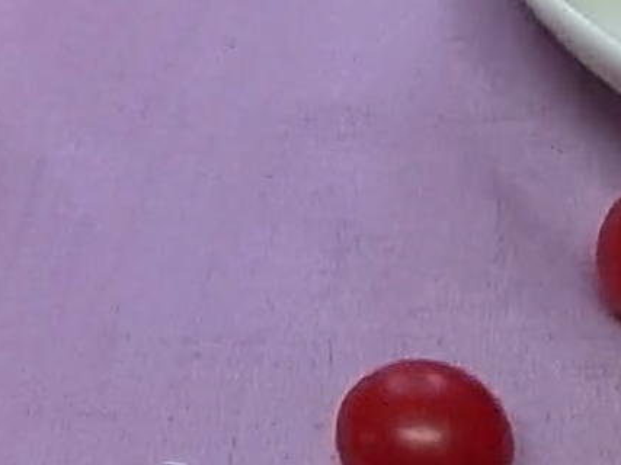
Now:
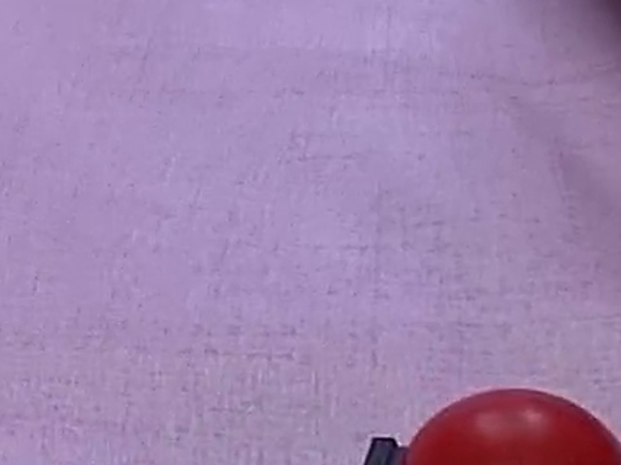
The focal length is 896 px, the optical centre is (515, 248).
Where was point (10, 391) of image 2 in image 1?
[32, 393]
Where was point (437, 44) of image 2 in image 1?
[392, 89]
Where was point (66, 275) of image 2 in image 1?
[77, 296]
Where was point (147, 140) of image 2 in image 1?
[144, 179]
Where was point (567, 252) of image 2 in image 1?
[496, 272]
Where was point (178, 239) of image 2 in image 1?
[170, 264]
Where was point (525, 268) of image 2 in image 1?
[459, 286]
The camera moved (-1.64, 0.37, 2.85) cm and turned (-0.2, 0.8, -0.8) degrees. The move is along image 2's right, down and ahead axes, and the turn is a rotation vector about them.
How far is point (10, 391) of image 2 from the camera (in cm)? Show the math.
Same point in image 1: (32, 393)
Lens distortion: too large to triangulate
Estimated depth ≈ 13.6 cm
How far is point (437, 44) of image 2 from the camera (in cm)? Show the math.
Same point in image 1: (392, 89)
Lens distortion: small
Without the rotation = (392, 89) rotated by (0.2, -0.8, 0.8) degrees = (381, 84)
Shift in x = 381 - 437 = -56 px
Pixels from centre = 381 - 515 = -134 px
Depth = (focal length × move right - pixels from centre × move ahead) / shift = (896 × (-1.64) - (-134) × 2.85) / (-56) = (-1469.44 - (-381.9)) / (-56) = -1087.54 / (-56) = 19.4 cm
